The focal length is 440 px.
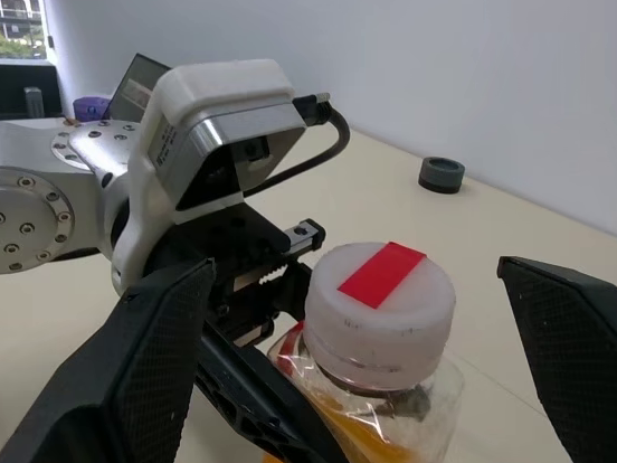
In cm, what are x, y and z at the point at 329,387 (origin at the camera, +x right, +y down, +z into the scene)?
(0.6, 4.4, 12.3)

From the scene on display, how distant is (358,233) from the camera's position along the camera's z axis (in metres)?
0.494

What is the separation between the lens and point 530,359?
9.1 centimetres

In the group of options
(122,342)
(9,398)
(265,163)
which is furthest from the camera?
(9,398)

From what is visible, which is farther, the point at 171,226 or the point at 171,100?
the point at 171,226

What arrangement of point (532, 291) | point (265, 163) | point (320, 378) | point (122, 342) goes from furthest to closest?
point (265, 163), point (320, 378), point (532, 291), point (122, 342)

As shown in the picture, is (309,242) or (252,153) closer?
(252,153)

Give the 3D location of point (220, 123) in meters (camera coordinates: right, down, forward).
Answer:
(-0.026, -0.032, 0.130)

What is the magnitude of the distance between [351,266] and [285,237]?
5.8cm

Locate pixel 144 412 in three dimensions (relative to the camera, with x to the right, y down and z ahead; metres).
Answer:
(-0.024, 0.026, 0.064)

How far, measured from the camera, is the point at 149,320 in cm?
7.0

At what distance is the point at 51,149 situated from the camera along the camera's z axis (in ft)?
0.652

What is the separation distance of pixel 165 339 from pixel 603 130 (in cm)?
65.2

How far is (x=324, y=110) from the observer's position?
7.39 inches

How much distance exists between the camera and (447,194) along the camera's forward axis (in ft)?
2.051

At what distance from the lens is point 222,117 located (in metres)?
0.132

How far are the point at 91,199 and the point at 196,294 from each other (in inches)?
5.36

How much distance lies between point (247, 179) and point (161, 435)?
0.114 m

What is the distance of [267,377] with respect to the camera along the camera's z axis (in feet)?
0.432

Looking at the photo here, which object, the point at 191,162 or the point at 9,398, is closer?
the point at 191,162

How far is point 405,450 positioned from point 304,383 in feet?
0.108

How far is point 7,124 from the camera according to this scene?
0.202 meters

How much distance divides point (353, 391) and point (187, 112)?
0.302ft
